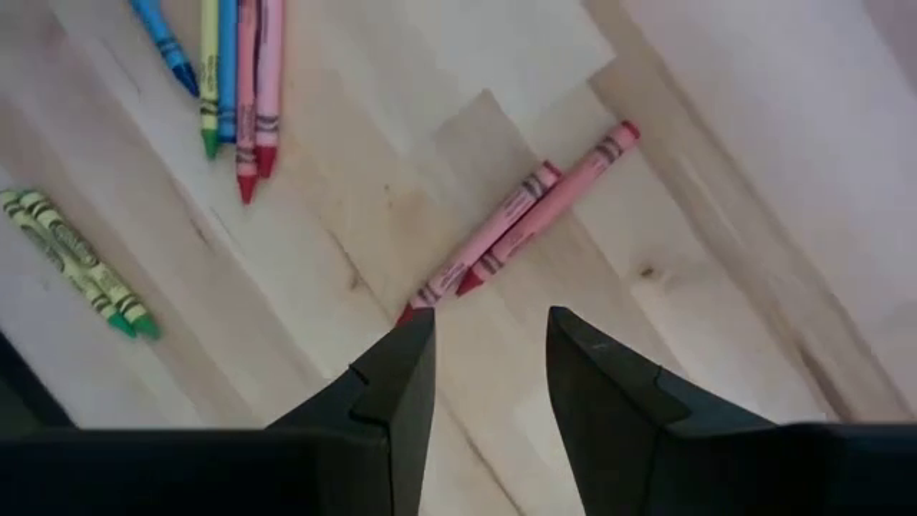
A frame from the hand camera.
the 3d offset from hand to the red crayon at (x=622, y=138) in hand frame
I need it in metres. Reply in plain English.
0.049 m right, 0.037 m up and 0.074 m forward, relative to the hand.
gripper has to go right for the green crayon at (x=96, y=295)?
no
What forward distance along the gripper's pointing direction separates the fingertips from the green crayon at (x=96, y=295) (metres)? Tell me briefly.
Something like 0.104 m.
